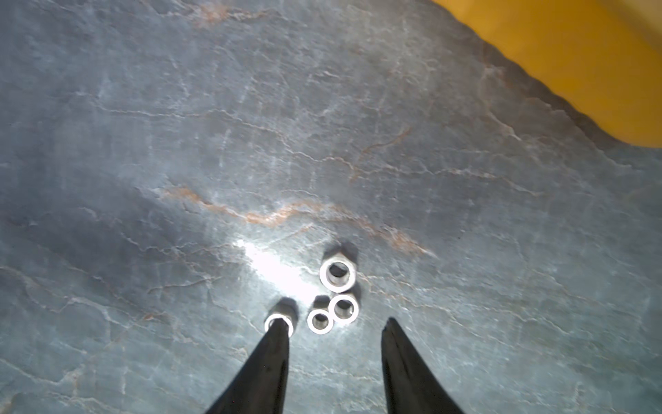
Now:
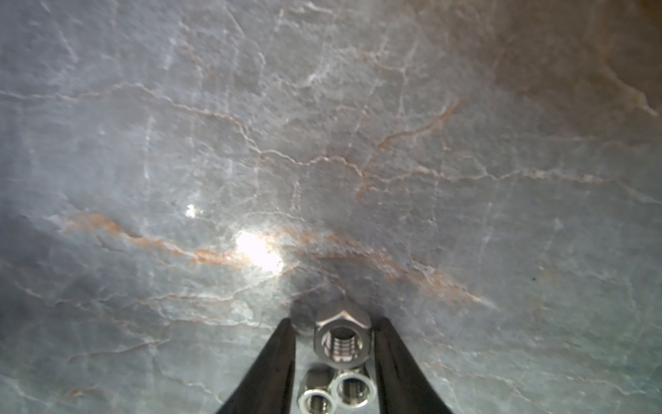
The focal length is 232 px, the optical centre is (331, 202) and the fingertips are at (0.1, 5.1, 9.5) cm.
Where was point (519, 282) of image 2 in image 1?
[450, 240]
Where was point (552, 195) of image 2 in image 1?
[466, 184]
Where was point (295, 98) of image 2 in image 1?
[315, 122]
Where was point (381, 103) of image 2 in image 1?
[365, 127]
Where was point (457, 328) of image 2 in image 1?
[412, 271]
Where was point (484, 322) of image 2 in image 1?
[429, 267]
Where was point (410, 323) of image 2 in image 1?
[382, 267]
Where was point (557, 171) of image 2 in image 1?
[467, 170]
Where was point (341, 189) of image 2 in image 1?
[340, 177]
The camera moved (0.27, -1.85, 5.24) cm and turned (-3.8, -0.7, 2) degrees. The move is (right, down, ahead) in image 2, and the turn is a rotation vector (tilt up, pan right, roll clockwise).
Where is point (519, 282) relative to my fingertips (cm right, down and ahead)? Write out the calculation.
Same point in image 1: (450, 240)
Lens distortion: small
With the camera's turn undone = (450, 240) rotated by (3.8, 0.7, -2) degrees = (454, 220)
Parallax in x = 454 − 519 = -65 px
Pixels from centre = 454 − 331 = 123 px
Depth = (focal length × move right − pixels from centre × move ahead) / parallax = (232 × 0.27 − 123 × 5.24) / (-65) = (62.64 − 644.52) / (-65) = -581.88 / (-65) = 9.0 cm
Right of the camera ≈ 7.2 cm
Down from the camera ≈ 2.9 cm
Offset = (right, down, depth) − fingertips = (7.2, 2.9, 9.0) − (0.1, 5.1, 9.5) = (7.1, -2.2, -0.5) cm
Would closing now pinch that exact spot? no
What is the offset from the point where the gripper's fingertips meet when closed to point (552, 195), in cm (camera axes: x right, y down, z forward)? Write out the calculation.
Same point in image 1: (466, 184)
Lens distortion: small
With the camera's turn undone = (466, 184) rotated by (3.8, 0.7, -2) degrees = (470, 163)
Parallax in x = 470 − 552 = -82 px
Pixels from centre = 470 − 331 = 139 px
Depth = (focal length × move right − pixels from centre × move ahead) / parallax = (232 × 0.27 − 139 × 5.24) / (-82) = (62.64 − 728.36) / (-82) = -665.72 / (-82) = 8.1 cm
Right of the camera = (x − centre x) × depth / focal length = (552 − 331) × 8.1 / 232 = 7.7 cm
Down from the camera = (y − centre y) × depth / focal length = (195 − 202) × 8.1 / 232 = -0.2 cm
Offset = (right, down, depth) − fingertips = (7.7, -0.2, 8.1) − (0.1, 5.1, 9.5) = (7.6, -5.3, -1.4) cm
Would closing now pinch that exact spot? no
